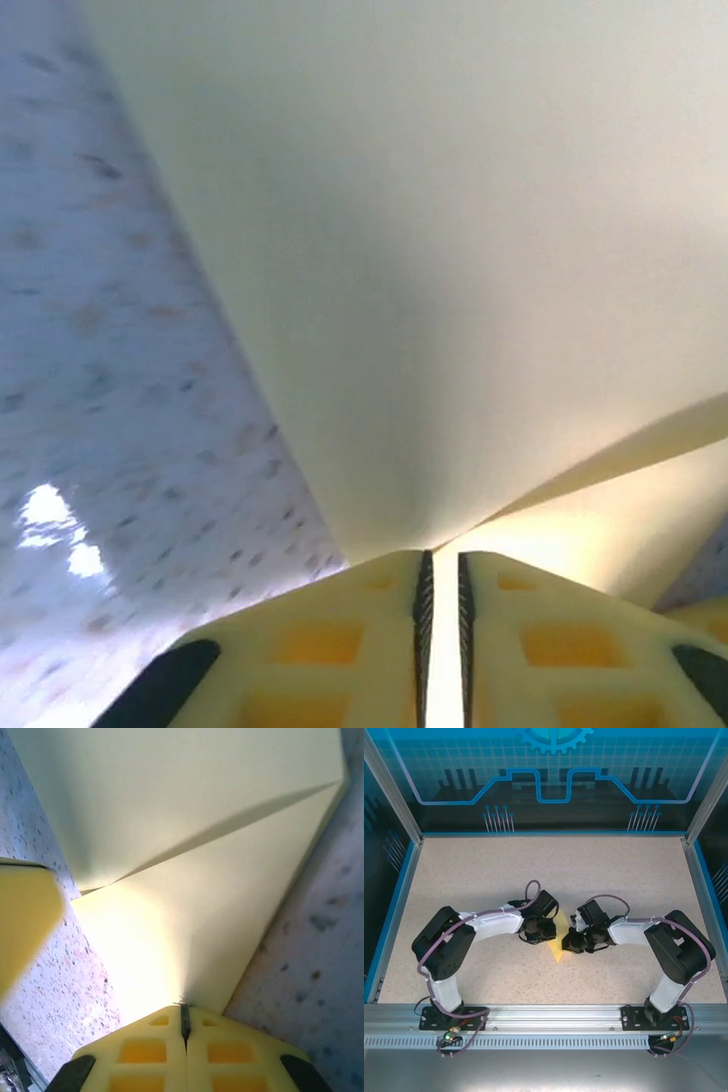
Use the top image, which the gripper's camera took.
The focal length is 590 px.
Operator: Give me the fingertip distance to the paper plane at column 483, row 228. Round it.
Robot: About 6 centimeters.
